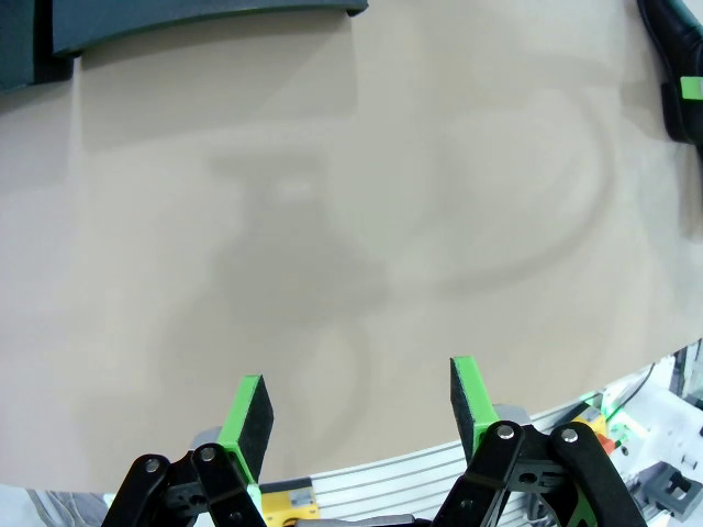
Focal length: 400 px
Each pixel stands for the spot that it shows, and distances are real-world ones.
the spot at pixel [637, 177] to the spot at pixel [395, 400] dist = 14.4 inches
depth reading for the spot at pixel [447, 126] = 12.2 inches
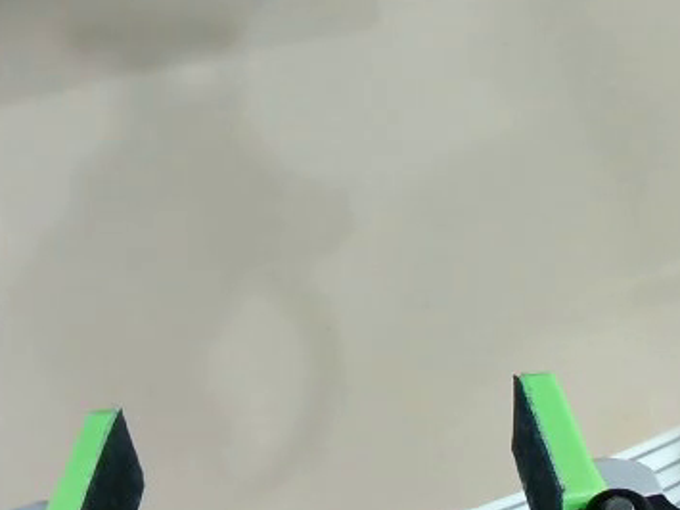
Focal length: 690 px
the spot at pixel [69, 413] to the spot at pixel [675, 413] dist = 16.4 inches
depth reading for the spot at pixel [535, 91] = 15.2 inches
